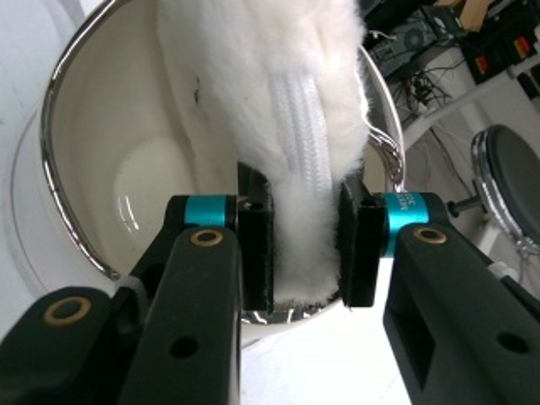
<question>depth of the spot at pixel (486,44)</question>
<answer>Roughly 94.4 in.</answer>
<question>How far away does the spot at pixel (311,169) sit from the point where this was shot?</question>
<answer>Roughly 4.0 in.</answer>
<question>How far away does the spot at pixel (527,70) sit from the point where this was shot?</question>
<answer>Roughly 52.5 in.</answer>
